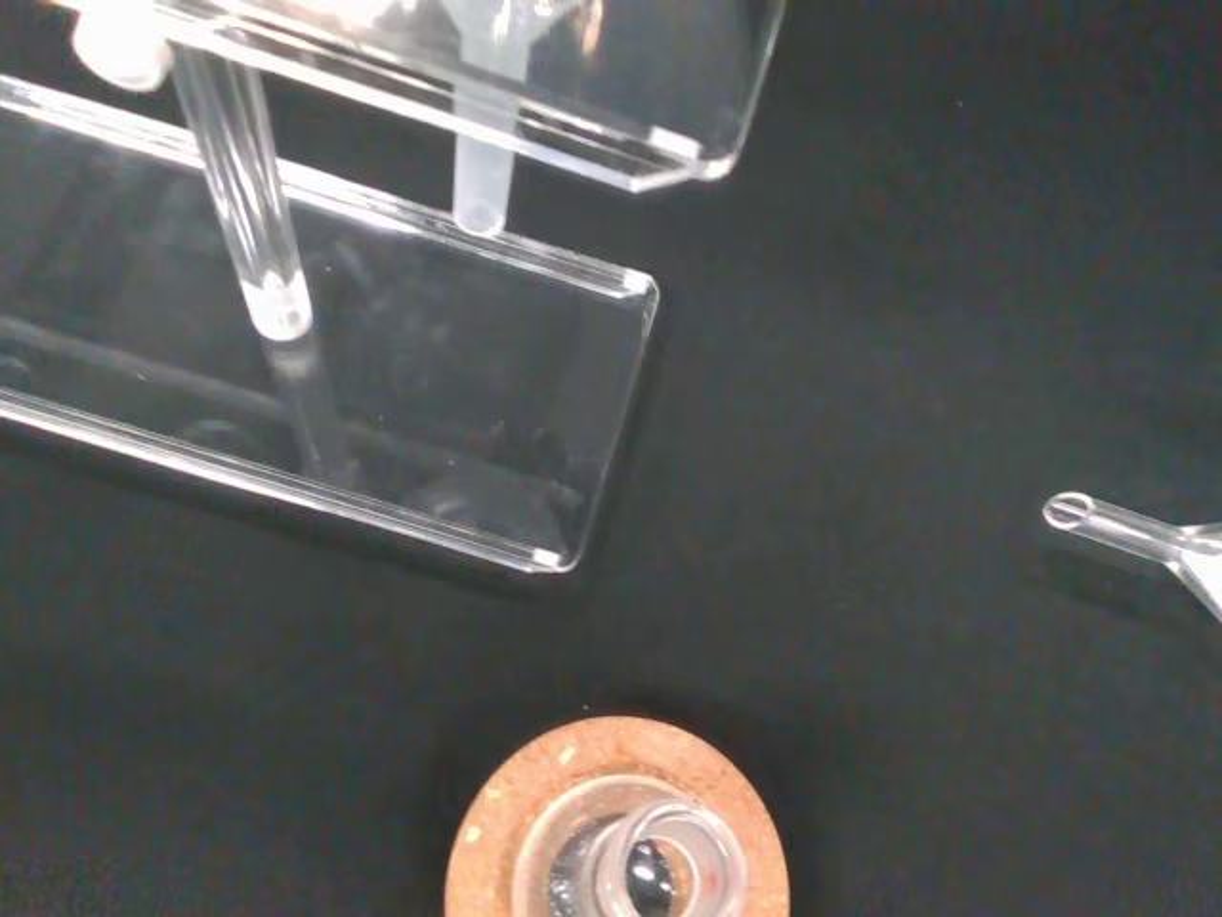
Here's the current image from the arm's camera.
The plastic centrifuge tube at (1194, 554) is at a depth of 33.3 cm.
